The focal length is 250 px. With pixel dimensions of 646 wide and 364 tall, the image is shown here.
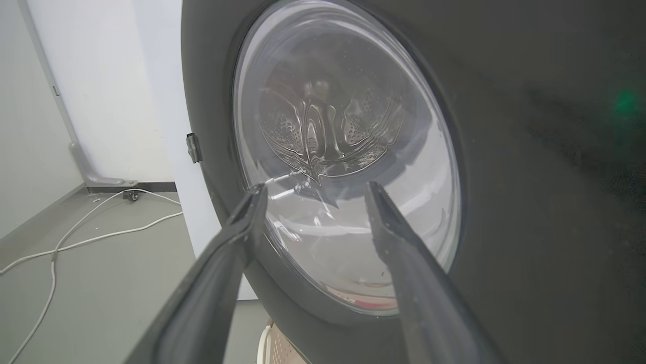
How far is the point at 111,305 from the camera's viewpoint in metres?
0.62

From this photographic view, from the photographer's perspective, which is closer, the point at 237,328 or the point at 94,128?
the point at 237,328

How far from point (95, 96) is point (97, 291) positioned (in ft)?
2.31

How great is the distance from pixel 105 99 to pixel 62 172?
34.0 cm

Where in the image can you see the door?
[504,151]

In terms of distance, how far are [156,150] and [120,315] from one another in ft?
2.11

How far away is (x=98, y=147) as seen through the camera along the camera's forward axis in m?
0.99

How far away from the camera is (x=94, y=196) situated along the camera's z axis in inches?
41.68

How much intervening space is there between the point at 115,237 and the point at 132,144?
1.242 feet

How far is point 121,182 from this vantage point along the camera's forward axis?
3.431 ft

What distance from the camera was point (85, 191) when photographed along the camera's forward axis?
104.1cm

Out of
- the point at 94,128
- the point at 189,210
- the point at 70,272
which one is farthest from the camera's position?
the point at 94,128

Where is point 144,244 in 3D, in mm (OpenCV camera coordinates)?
(-602, 235, 825)

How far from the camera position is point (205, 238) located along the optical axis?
0.52 m

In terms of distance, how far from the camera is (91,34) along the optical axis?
802mm

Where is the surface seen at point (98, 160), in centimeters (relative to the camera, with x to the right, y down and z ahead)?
(-94.3, -6.3, 101.6)

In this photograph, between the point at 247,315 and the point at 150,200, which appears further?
the point at 150,200

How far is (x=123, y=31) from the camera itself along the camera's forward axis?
0.81m
